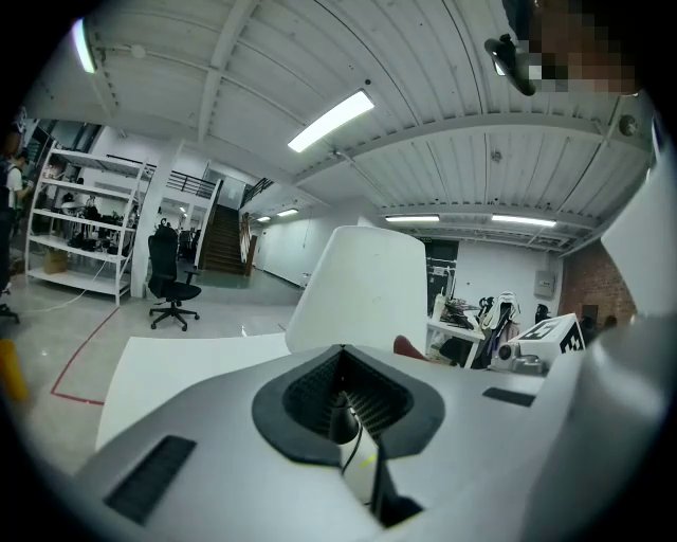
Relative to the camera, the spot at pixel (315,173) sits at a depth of 267 cm.
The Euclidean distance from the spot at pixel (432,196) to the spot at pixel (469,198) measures 73 cm.
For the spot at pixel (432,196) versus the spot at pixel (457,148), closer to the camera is the spot at pixel (457,148).
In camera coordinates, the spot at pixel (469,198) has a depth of 240 cm.
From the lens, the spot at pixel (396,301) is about 17 cm away.
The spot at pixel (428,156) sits 184 cm from the camera.
